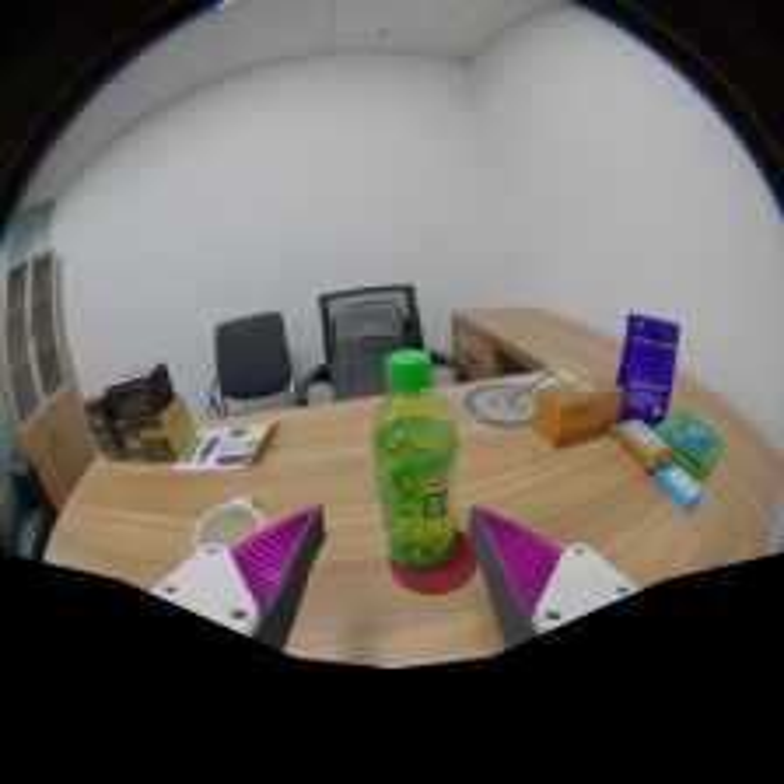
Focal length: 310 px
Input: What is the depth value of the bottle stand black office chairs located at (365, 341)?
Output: Roughly 115.7 centimetres.
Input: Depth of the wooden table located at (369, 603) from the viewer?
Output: Roughly 22.5 centimetres.
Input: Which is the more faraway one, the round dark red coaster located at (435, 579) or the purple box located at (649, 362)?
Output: The purple box.
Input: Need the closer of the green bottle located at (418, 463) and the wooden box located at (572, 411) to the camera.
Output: The green bottle.
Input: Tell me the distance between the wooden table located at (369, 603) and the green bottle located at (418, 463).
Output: Roughly 15.3 centimetres.
